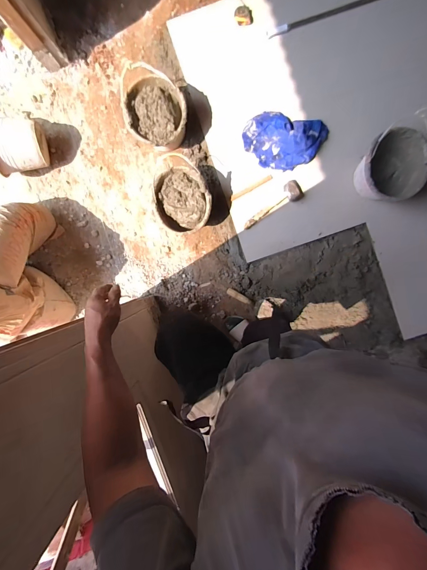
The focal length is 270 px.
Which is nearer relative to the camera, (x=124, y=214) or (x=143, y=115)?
(x=143, y=115)

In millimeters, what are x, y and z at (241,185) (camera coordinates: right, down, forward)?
(137, -491, 1323)

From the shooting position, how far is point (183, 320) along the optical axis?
2.308ft

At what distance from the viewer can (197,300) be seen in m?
1.360

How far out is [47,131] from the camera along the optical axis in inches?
52.17

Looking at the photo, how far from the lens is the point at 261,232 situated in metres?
1.316

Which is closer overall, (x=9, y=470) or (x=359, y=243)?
(x=9, y=470)

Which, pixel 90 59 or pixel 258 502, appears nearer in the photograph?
pixel 258 502

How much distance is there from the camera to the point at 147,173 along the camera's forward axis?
1.339 meters

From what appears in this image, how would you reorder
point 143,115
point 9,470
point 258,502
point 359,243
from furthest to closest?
1. point 359,243
2. point 143,115
3. point 9,470
4. point 258,502

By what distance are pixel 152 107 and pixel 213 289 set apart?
841 millimetres

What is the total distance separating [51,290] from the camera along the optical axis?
1.225 m

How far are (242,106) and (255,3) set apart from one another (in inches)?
18.01

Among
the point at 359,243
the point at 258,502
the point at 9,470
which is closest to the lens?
the point at 258,502

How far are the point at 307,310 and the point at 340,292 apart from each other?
0.606 feet

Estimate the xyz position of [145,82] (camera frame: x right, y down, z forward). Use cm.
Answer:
(-29.0, -86.6, 115.1)

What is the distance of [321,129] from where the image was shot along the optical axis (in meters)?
1.261

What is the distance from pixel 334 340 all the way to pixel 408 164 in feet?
2.779

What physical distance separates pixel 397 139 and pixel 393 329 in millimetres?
846

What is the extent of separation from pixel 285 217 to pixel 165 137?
0.650m

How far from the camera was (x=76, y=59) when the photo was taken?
1304 mm

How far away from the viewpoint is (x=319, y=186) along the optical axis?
1267mm

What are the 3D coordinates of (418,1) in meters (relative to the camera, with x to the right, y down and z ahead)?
(0.993, -1.371, 1.290)
